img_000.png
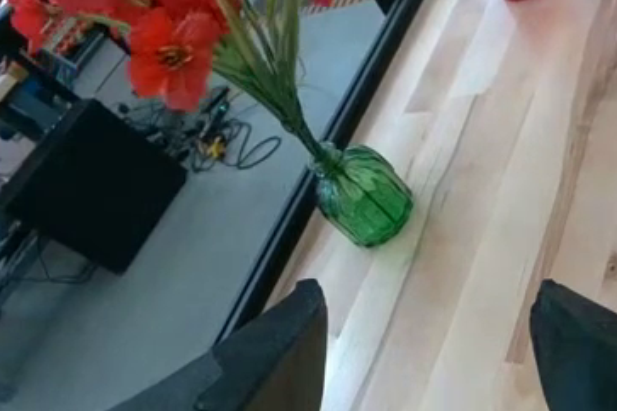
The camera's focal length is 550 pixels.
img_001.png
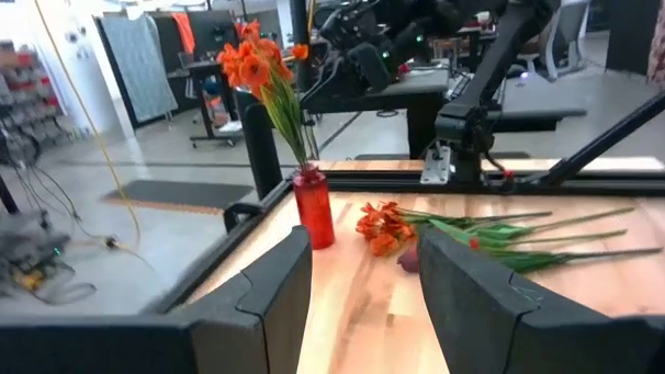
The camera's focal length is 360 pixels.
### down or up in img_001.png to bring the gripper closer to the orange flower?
up

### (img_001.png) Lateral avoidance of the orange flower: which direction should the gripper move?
right

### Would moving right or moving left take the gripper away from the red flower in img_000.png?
right

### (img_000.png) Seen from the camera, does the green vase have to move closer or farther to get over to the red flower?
closer

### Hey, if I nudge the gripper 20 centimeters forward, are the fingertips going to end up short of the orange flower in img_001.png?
yes

